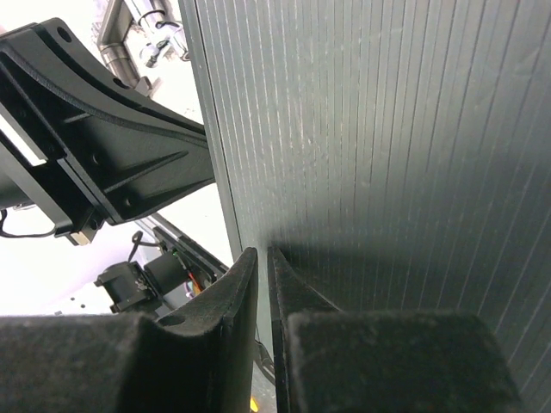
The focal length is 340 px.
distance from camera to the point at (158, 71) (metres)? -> 0.335 metres
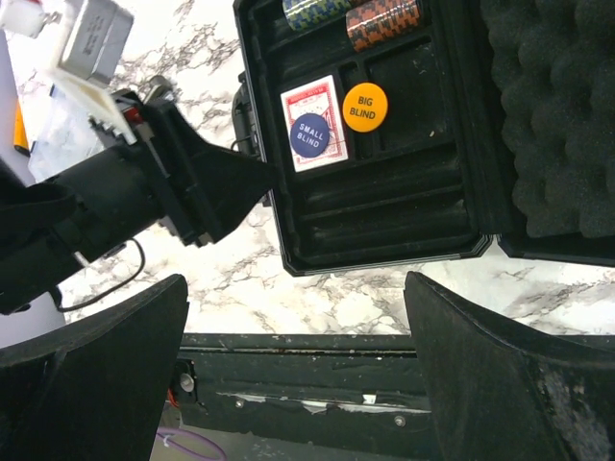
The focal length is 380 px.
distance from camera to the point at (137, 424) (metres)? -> 0.105 metres
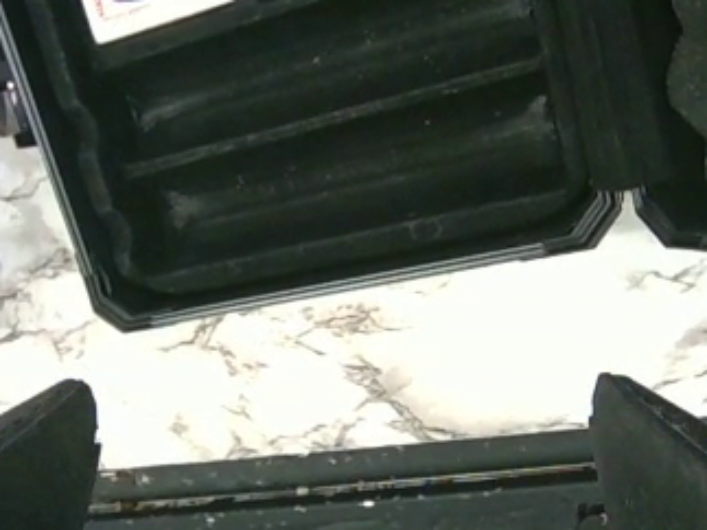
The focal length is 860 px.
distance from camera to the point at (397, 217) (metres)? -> 0.334 metres
